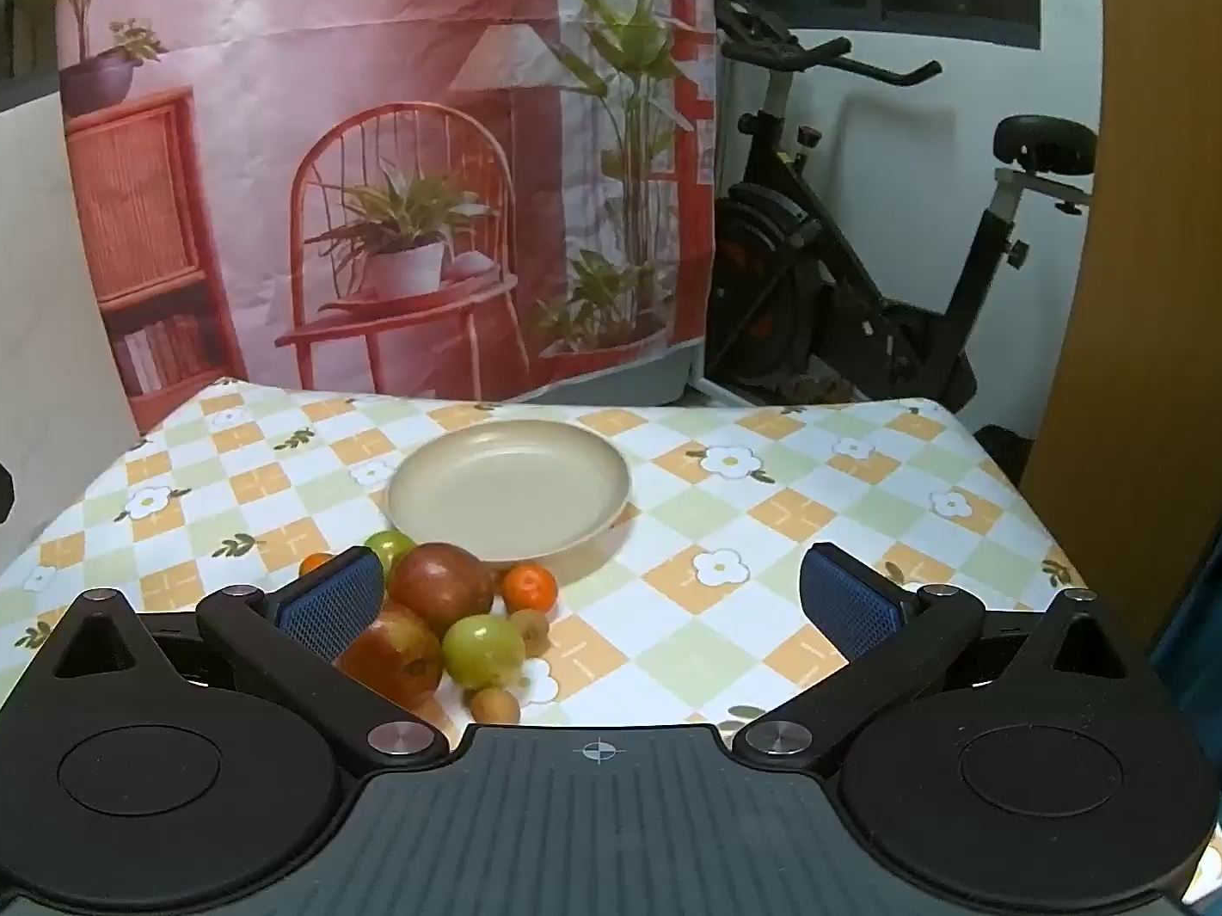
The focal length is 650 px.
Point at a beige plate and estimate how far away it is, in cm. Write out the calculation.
Pixel: (513, 490)
Edge pixels: (385, 491), (628, 491)
Span in pixels = 628 − 385 = 243 px
Physical span ≈ 19.5 cm
Distance = focal length × physical span / span in pixels = 650 × 19.5 / 243 = 52.2 cm
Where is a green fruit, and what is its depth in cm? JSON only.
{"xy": [484, 649], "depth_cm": 33.4}
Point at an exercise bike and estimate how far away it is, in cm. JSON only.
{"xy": [795, 297], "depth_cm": 139.5}
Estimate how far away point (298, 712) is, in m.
0.06
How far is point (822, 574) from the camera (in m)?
0.11
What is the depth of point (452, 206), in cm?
106.1
